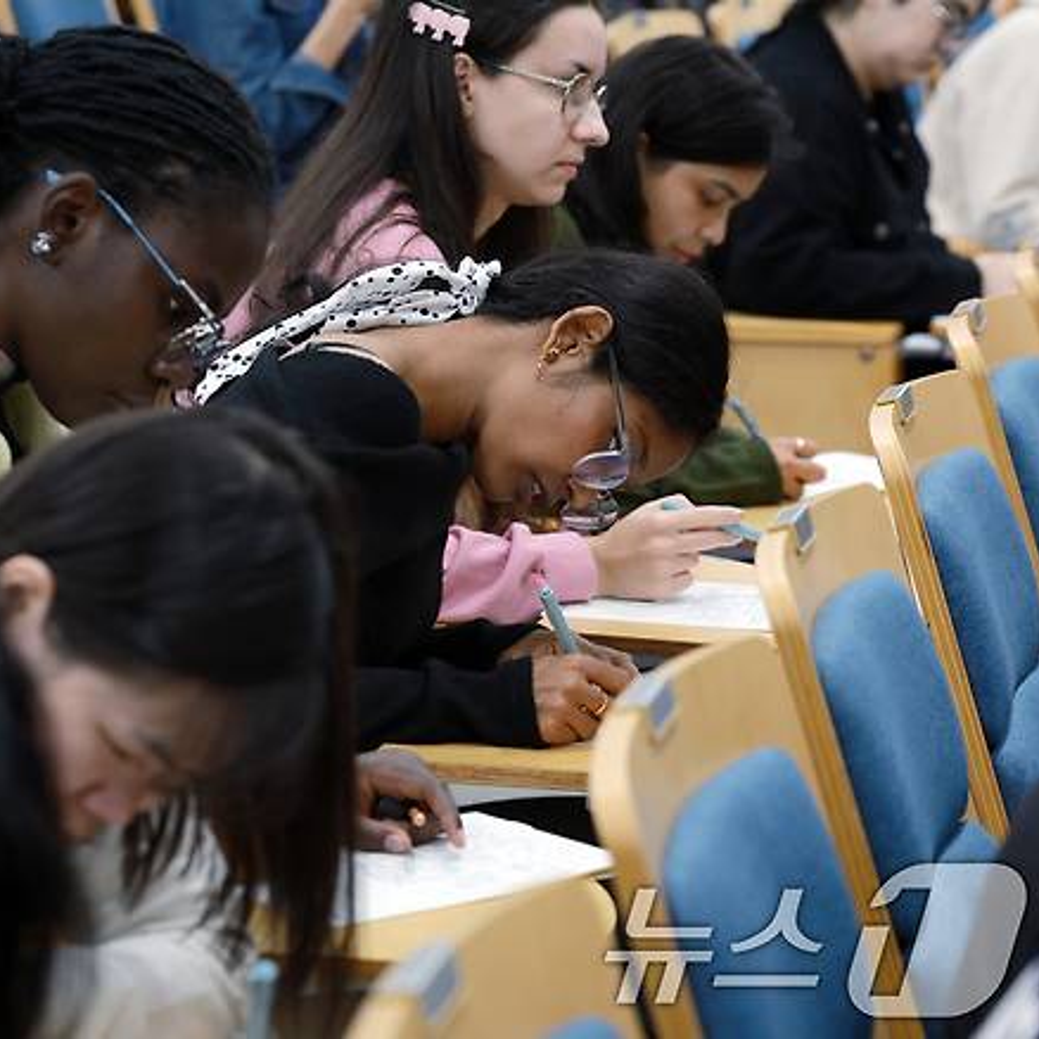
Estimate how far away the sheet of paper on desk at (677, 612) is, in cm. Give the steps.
Endpoints: (565, 607), (768, 619)
True size ≈ 22.4 cm
Size in pixels = sqrt((768 - 565)^2 + (619 - 607)^2) = 203 px
Focal length ≈ 4360 px
Depth = focal length * true size / size in pixels = 4360 * 22.4 / 203 = 481.1 cm
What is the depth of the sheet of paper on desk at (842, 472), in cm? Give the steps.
Endpoints: (802, 495), (883, 483)
True size ≈ 11.6 cm
Size in pixels = sqrt((883 - 802)^2 + (495 - 483)^2) = 82 px
Depth = focal length * true size / size in pixels = 4360 * 11.6 / 82 = 616.8 cm
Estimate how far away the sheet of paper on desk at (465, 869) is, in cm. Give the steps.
Endpoints: (353, 914), (608, 854)
True size ≈ 20.2 cm
Size in pixels = sqrt((608 - 353)^2 + (914 - 854)^2) = 262 px
Depth = focal length * true size / size in pixels = 4360 * 20.2 / 262 = 336.2 cm
